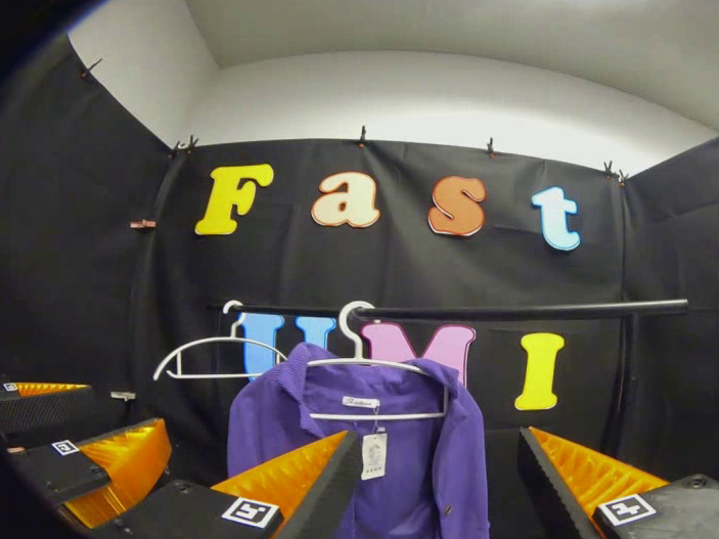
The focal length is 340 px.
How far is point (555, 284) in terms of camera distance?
95.9 centimetres

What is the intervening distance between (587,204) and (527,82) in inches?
47.99

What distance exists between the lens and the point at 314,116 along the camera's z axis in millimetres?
1483

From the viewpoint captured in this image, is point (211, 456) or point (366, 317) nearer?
point (366, 317)

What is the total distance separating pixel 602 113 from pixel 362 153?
5.717 feet

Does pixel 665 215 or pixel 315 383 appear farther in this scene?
pixel 665 215

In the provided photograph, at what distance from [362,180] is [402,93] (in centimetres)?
84.8

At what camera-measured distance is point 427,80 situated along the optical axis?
1.590 m

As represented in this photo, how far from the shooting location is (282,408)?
0.395 metres

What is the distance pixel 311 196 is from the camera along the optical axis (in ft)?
3.665

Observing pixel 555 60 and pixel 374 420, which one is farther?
pixel 555 60

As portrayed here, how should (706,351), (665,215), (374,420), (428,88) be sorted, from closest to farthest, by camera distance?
(374,420) < (706,351) < (665,215) < (428,88)

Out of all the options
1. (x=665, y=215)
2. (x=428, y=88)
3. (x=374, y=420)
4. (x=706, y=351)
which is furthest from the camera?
(x=428, y=88)

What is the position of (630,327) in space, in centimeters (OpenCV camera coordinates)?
(92.7, 22.9, 83.4)

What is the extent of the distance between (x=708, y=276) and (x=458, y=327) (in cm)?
87.3

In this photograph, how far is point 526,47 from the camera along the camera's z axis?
1.632 meters

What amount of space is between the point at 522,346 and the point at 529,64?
2.369m

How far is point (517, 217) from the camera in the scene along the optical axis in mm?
1053

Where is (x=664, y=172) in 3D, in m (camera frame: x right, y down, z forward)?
(1.220, -0.501, 0.861)

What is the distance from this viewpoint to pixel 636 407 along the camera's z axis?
0.697 m

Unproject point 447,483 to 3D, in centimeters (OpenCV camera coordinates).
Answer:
(10.5, 34.9, 36.5)

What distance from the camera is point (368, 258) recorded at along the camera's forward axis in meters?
1.039

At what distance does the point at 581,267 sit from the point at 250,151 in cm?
134.5
